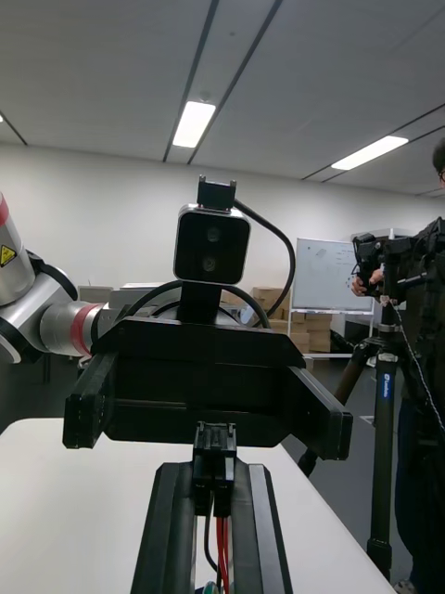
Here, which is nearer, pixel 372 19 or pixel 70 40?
pixel 372 19

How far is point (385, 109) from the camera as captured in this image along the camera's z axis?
12.525 ft

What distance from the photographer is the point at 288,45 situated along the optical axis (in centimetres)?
294.5

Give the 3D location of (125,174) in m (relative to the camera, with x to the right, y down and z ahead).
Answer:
(-1.356, -1.832, 5.372)

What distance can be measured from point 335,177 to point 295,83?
9.151 ft

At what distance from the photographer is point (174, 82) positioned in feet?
11.510

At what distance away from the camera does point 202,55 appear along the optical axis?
3.108 m

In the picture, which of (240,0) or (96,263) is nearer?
(240,0)

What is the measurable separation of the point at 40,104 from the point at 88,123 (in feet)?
1.844

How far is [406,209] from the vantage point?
6.581 meters

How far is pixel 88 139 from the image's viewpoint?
4.843 meters

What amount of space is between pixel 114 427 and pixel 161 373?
3.6cm

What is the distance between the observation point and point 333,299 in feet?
16.633

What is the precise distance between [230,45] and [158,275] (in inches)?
122.68

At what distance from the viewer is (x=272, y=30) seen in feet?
9.118

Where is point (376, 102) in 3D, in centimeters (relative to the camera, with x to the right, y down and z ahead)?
(163.7, -200.7, 370.5)

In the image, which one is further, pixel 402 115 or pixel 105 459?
pixel 402 115

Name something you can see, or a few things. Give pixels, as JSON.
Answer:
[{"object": "small black plug", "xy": [214, 466]}]
